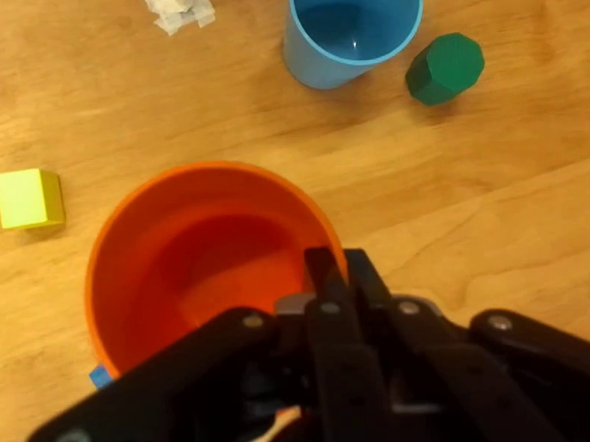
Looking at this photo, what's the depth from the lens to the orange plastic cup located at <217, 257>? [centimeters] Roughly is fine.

22cm

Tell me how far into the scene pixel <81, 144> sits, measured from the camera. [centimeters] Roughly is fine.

36cm

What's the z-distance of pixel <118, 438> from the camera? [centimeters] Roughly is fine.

8cm

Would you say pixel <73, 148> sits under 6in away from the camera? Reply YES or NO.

NO

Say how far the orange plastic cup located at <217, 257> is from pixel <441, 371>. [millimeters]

130mm

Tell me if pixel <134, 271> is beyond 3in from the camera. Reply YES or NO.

YES

